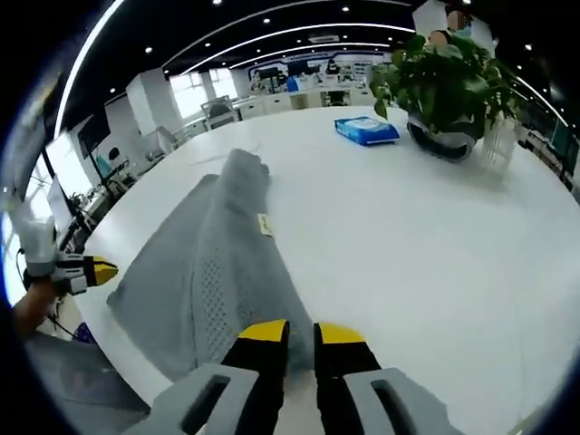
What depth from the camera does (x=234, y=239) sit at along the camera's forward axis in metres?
0.20

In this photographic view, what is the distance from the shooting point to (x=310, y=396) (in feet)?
0.34

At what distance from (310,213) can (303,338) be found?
163 millimetres

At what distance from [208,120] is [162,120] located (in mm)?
1769

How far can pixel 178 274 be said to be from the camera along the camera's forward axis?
200 millimetres

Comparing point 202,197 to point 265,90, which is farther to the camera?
point 265,90

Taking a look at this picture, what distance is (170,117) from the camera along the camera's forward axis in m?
2.94

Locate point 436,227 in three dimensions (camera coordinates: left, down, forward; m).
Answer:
(-0.171, -0.008, 0.193)

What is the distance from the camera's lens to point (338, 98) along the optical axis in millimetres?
4344

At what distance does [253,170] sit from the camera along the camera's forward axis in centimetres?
31.4

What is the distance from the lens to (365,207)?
0.24 metres

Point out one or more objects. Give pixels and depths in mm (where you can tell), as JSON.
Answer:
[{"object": "blue flat packet", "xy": [367, 130], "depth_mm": 376}, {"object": "green potted plant", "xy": [439, 85]}, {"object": "towel", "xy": [212, 262]}]

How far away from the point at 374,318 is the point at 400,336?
28mm

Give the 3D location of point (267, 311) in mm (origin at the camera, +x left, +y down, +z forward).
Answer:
(24, 61, 140)

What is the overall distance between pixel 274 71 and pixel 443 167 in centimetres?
591.5

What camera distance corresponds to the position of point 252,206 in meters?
0.26

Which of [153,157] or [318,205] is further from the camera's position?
[153,157]

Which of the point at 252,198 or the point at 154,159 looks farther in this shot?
the point at 154,159
